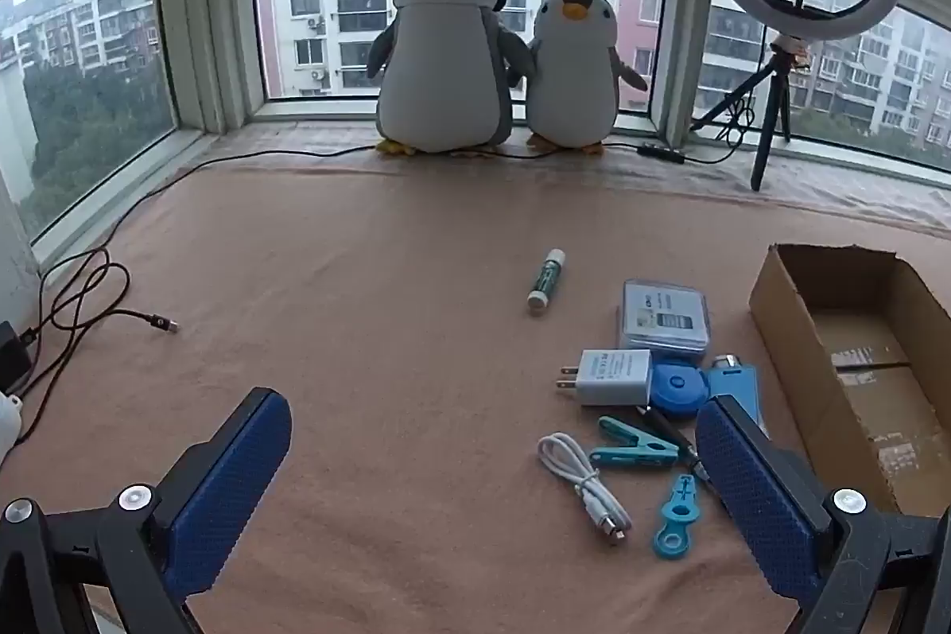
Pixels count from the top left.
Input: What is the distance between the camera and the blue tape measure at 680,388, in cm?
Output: about 30.8 cm
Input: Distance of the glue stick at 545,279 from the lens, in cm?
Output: about 40.1 cm
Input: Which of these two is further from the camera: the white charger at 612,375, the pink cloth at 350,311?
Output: the pink cloth
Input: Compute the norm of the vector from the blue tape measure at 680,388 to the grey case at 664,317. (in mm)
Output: about 63 mm
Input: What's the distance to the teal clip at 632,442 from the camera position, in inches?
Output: about 11.1 in
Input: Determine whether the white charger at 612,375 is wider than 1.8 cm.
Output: yes
